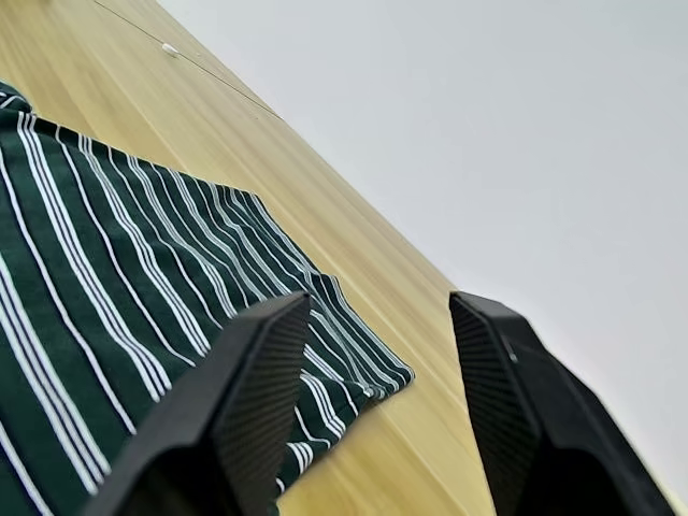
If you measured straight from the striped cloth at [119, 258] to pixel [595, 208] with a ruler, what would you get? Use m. Just about 0.640m.
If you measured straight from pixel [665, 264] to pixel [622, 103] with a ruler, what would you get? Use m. Just about 0.259m.
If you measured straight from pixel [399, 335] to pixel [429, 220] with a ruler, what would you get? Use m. Just about 0.331m.
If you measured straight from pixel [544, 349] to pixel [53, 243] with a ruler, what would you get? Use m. Just about 0.225m.
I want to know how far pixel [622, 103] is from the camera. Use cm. 50.3cm from the camera.
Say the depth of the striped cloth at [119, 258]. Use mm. That's 195mm.
